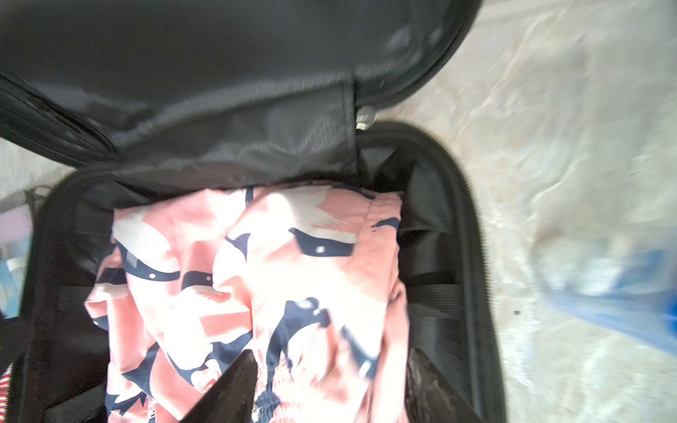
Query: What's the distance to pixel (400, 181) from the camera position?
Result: Maybe 18.5 cm.
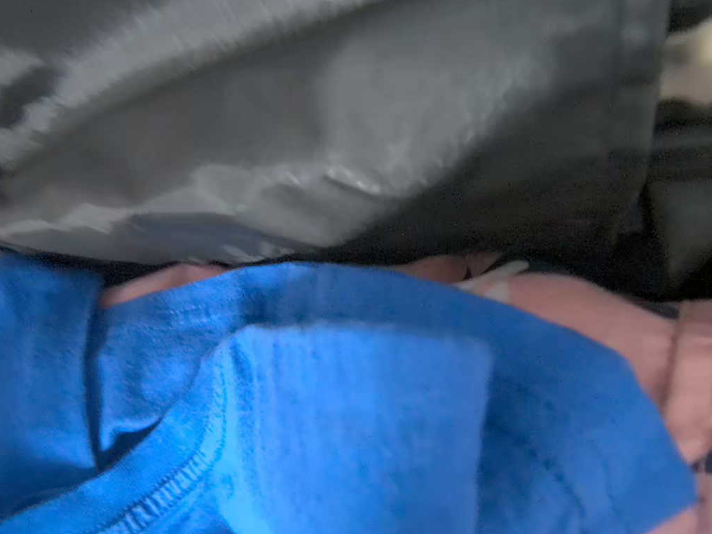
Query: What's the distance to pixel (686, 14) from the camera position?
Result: Maybe 8.1 cm.
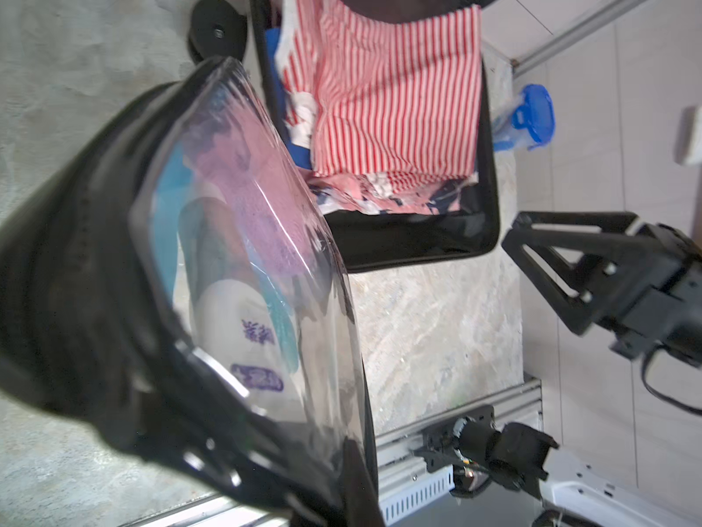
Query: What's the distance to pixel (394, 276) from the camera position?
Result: Maybe 49.8 cm.
